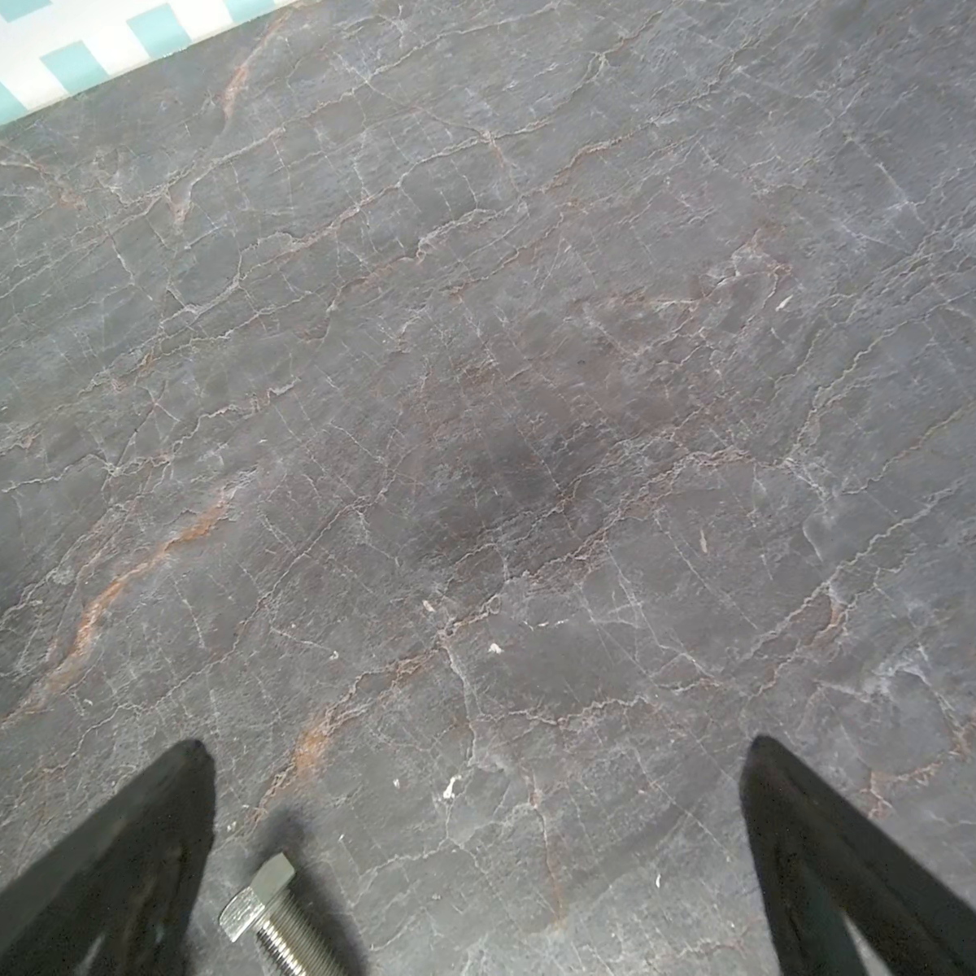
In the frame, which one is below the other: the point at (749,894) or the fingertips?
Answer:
the point at (749,894)
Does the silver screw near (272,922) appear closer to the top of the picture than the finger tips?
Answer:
no
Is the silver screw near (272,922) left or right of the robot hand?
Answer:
left
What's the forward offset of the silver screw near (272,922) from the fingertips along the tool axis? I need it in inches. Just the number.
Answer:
1.4
